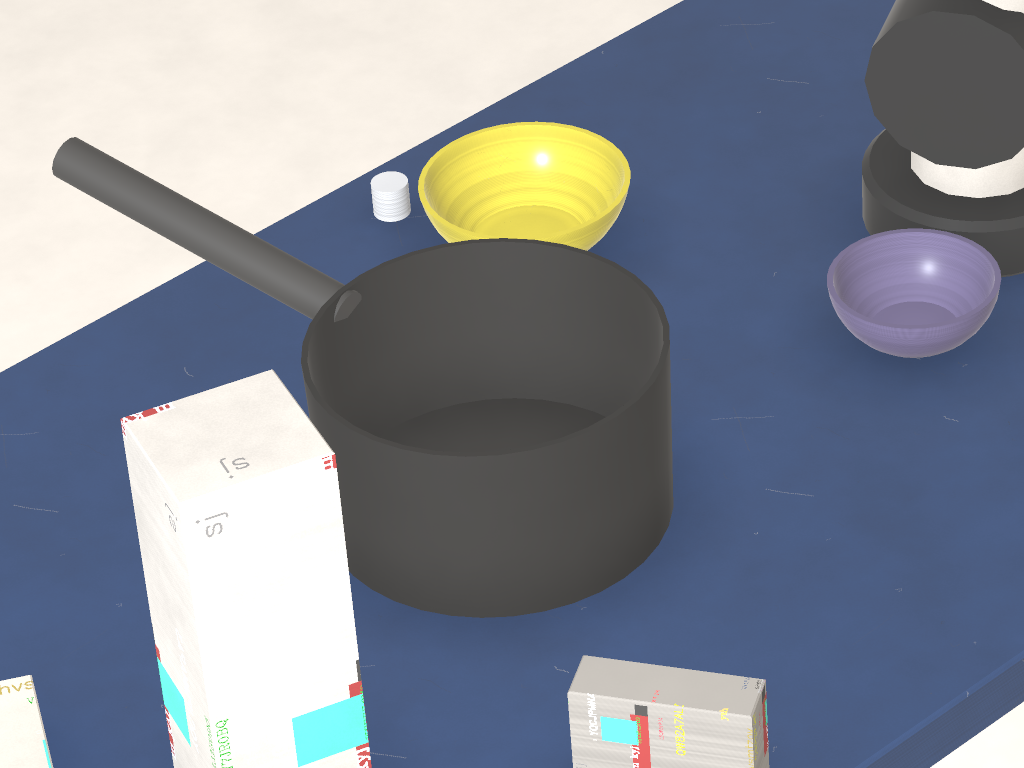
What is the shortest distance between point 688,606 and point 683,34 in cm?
49.3

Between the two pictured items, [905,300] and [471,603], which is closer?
[471,603]

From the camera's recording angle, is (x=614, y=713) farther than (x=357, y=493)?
No

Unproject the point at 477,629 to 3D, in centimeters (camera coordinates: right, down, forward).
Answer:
(-1.6, 11.2, 190.1)

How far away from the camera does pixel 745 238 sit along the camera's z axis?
84.16 inches

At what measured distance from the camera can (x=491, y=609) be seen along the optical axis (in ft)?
6.249

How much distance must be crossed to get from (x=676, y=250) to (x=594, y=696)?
16.74 inches

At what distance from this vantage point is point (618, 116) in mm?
2238

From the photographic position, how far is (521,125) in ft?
7.103

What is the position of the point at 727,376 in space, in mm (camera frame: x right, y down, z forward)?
(105, -4, 2044)

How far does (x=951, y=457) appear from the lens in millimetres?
1980

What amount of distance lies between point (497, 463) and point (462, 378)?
7.05 inches

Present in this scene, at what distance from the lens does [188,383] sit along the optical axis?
206.9 cm

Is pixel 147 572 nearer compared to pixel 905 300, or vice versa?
pixel 147 572

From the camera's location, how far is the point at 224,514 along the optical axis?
66.25 inches

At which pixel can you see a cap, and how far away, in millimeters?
(390, 196), 2161 millimeters

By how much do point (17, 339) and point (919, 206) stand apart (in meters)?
1.240

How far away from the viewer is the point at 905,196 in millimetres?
2096
